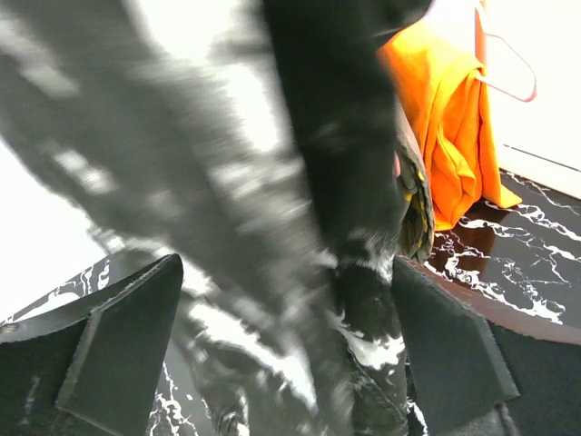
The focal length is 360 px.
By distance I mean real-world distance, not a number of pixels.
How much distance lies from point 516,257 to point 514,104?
277 mm

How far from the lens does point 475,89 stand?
1.222ft

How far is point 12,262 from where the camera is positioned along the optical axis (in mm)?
659

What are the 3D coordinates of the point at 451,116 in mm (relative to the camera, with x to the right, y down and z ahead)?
(183, -120, 402)

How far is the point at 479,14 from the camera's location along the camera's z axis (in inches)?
17.87

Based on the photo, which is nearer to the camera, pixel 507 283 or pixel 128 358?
pixel 128 358

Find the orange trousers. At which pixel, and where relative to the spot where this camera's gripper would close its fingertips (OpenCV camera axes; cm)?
(446, 136), offset (18.8, -12.1, 27.6)

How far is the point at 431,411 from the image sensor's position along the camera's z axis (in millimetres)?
108

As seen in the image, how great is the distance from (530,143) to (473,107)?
272mm

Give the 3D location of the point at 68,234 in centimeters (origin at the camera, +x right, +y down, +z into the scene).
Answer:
(-43.7, 2.6, 68.7)

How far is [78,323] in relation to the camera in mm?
78

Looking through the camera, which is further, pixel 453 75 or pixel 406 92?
pixel 406 92

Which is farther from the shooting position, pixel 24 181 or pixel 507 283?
pixel 24 181

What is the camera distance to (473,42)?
48.9 centimetres

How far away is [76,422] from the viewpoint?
7.6 centimetres

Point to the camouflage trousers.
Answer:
(415, 204)

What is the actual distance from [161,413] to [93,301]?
44.7 cm

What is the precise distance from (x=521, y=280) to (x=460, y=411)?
0.421 m

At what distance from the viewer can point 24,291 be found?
0.697 meters
